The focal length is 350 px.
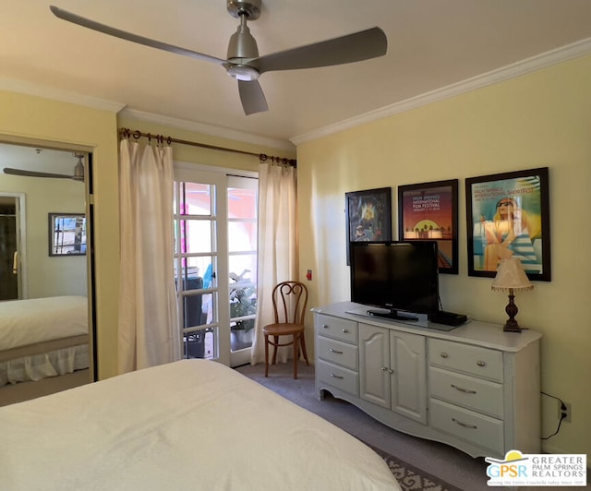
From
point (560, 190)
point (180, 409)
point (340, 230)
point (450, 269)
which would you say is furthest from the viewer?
point (340, 230)

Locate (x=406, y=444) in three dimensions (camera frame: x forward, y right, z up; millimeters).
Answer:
(2486, 790, -1413)

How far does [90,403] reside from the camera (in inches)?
63.6

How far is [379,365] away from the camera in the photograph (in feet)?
8.85

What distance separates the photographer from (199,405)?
1.57 m

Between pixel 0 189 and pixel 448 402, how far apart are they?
3.62 metres

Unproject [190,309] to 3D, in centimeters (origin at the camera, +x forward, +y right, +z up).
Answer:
(363, -109, -67)

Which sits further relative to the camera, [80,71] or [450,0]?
[80,71]

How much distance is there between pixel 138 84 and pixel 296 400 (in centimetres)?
293

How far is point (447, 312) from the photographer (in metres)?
2.76

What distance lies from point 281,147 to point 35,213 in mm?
2577

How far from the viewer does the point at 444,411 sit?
232 centimetres

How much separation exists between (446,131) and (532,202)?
867mm

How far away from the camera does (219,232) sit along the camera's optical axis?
3.81m

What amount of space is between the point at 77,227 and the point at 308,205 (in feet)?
7.56

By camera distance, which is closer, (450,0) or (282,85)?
(450,0)

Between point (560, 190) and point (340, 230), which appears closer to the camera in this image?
point (560, 190)

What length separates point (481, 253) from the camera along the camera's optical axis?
2.62 m

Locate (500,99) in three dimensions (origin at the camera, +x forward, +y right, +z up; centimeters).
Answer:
(251, 147, 105)

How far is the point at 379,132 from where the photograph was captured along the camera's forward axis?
10.8 ft

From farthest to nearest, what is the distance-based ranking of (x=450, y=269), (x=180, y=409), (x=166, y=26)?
(x=450, y=269) > (x=166, y=26) > (x=180, y=409)

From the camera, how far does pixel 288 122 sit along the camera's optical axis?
139 inches

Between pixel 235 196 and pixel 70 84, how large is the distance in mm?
1848
